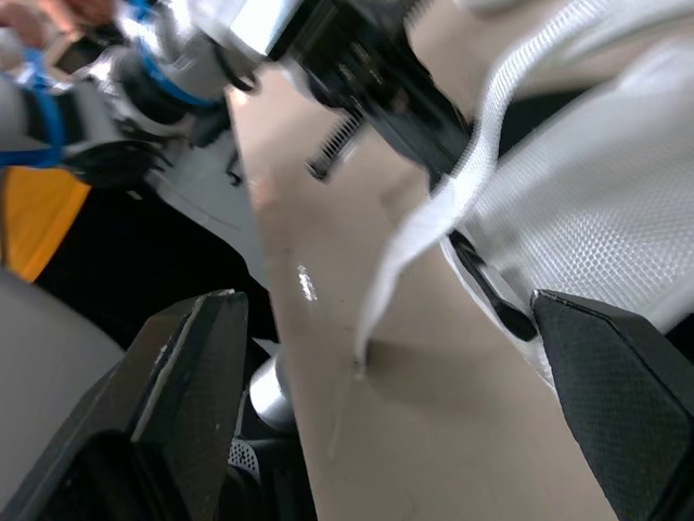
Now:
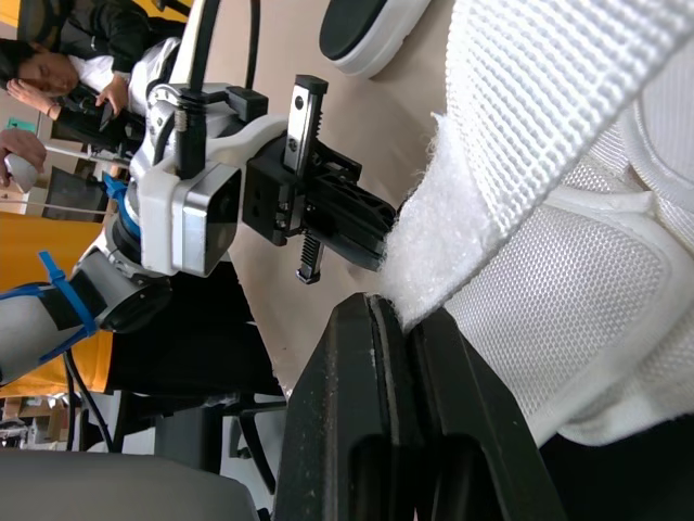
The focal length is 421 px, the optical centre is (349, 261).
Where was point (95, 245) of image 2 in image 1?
[93, 74]
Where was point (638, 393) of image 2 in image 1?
out of view
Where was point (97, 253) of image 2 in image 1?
[90, 83]
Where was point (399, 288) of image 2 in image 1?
moved
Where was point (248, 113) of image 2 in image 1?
out of view
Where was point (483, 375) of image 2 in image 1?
on the gripper
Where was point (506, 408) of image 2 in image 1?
on the gripper
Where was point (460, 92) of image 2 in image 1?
moved
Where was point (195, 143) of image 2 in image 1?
out of view
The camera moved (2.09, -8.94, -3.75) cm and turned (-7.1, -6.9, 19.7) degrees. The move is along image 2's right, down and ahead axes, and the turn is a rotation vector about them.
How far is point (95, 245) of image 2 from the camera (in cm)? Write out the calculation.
Match in image 1: (93, 74)
Lens distortion: small
Without the rotation = (93, 74) rotated by (7.1, 6.9, -19.7) degrees = (93, 114)
Parallax in y = 114 - 245 = -131 px
Pixels from centre = 114 - 261 = -147 px
Depth = (focal length · move down - pixels from centre · move ahead) / parallax = (421 · (-8.94) - (-147) · (-3.75)) / (-131) = (-3763.74 - 551.25) / (-131) = -4314.99 / (-131) = 32.9 cm
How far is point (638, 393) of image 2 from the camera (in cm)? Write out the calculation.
Match in image 1: out of view, so can't triangulate
Depth ≈ 13.0 cm
